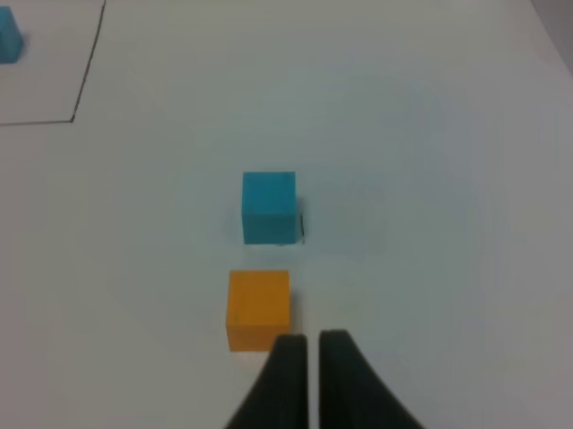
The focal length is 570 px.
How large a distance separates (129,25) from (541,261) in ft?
1.546

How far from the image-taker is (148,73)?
0.571m

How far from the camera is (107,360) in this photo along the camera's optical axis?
38.2 cm

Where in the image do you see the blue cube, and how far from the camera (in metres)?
(269, 207), 0.417 metres

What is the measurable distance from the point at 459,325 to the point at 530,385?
5.7cm

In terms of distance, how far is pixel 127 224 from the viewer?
17.84 inches

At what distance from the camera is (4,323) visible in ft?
1.305

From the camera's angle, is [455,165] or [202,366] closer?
[202,366]

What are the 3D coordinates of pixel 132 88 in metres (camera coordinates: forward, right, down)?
(0.557, -0.149, -0.122)

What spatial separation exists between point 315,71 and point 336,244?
0.215m

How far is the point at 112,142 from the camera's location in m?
0.510

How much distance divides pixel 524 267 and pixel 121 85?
15.65 inches

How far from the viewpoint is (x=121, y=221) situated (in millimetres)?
455

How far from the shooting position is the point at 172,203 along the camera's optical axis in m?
0.467

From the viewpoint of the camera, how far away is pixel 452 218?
0.461 meters

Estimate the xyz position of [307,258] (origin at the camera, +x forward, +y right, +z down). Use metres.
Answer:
(0.435, 0.016, 0.034)

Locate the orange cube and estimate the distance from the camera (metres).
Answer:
(257,308), 0.365 metres

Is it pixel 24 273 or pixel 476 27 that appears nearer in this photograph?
pixel 24 273

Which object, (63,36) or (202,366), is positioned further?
(63,36)
